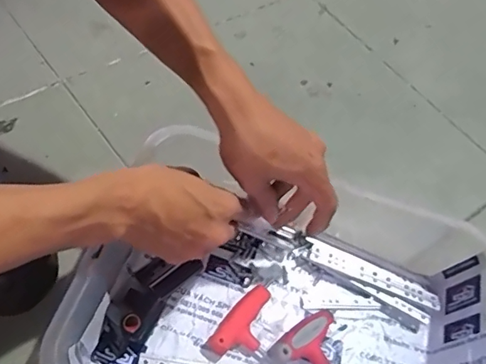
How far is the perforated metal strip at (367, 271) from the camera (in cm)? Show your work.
Endpoints: (311, 246), (439, 301)
Physical span ≈ 14.1 cm
Span in pixels = sqrt((439 - 311)^2 + (301 - 246)^2) = 139 px
Focal length ≈ 490 px
Distance from the camera = focal length * physical span / span in pixels = 490 * 14.1 / 139 = 49.7 cm
